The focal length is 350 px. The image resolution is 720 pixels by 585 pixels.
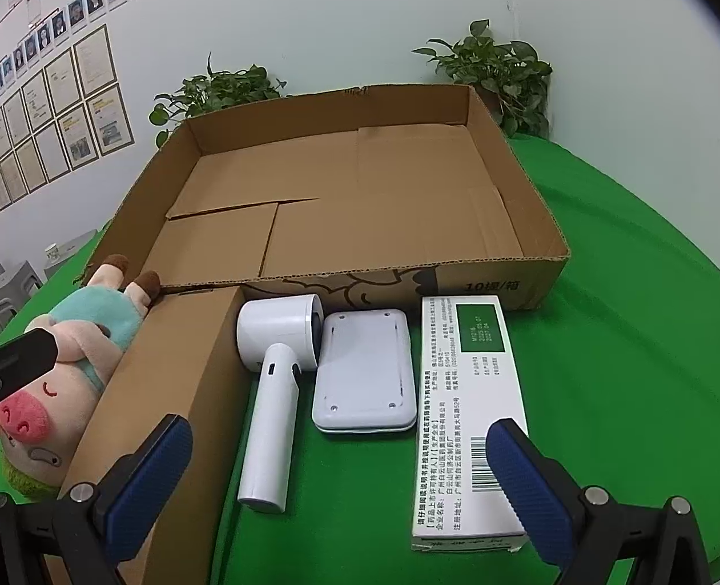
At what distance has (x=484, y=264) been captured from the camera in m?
0.243

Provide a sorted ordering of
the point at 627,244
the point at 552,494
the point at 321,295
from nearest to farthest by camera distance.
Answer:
the point at 552,494, the point at 321,295, the point at 627,244

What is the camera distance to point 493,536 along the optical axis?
0.405 feet

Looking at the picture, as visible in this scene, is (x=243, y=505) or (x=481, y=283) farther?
(x=481, y=283)

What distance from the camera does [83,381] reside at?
17.4cm

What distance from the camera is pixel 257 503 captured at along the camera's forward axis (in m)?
0.156

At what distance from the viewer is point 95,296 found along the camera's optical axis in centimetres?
20.3

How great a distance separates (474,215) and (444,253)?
69 millimetres

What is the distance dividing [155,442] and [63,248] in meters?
1.642

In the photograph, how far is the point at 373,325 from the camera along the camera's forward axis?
0.828 feet

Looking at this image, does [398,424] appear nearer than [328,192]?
Yes

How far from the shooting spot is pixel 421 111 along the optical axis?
1.508 ft

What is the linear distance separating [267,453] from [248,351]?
76 millimetres

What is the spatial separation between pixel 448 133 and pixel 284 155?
9.16 inches

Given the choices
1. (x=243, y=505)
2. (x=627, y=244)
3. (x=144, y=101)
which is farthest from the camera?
(x=144, y=101)

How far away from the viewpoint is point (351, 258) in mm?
315

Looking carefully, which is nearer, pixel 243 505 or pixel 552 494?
pixel 552 494

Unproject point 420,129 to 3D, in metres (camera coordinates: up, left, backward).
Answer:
(0.234, -0.090, -0.462)

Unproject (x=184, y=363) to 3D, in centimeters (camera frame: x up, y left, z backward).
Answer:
(-4.2, 10.5, -18.9)

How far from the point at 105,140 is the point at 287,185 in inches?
50.06

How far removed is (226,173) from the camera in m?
0.430

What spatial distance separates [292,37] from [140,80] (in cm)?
60.3

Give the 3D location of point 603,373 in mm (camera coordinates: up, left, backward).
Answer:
(-64, -206, -236)
